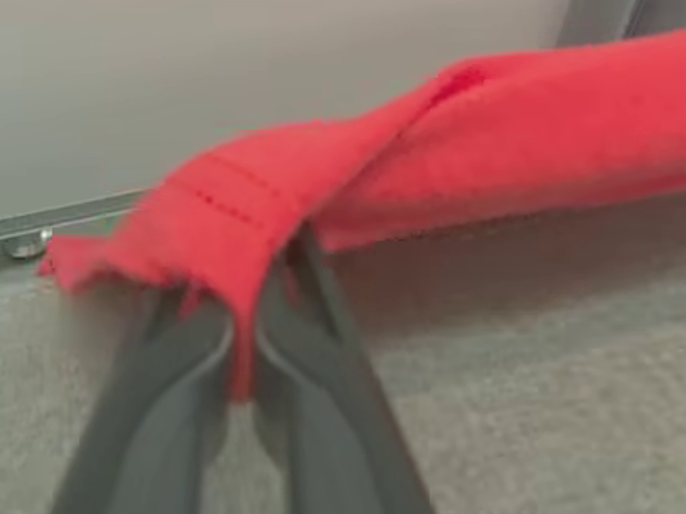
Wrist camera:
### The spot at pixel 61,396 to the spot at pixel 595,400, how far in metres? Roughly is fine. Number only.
0.10

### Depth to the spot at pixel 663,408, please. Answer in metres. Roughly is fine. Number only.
0.17

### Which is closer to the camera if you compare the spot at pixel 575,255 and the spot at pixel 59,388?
spot at pixel 59,388

